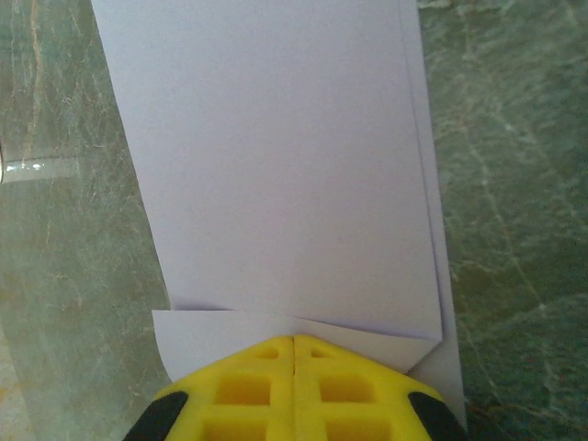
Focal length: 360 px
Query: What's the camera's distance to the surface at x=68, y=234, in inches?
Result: 8 inches
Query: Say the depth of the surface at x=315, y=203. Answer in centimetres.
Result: 8 centimetres
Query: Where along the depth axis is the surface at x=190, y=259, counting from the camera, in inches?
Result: 5 inches
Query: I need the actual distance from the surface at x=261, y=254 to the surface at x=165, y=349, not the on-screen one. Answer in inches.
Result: 3 inches
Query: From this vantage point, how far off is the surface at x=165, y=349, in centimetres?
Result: 15 centimetres
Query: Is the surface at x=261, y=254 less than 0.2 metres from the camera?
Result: Yep
